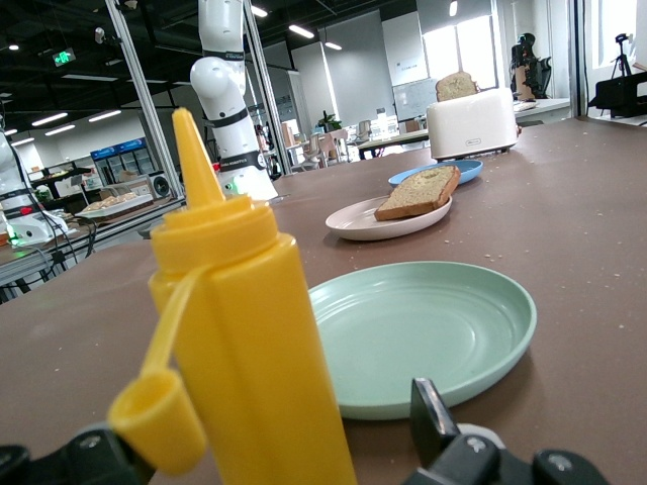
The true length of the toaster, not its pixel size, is 22.6 centimetres.
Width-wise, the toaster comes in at 15.1 centimetres.
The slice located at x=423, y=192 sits 61.5 centimetres from the camera.
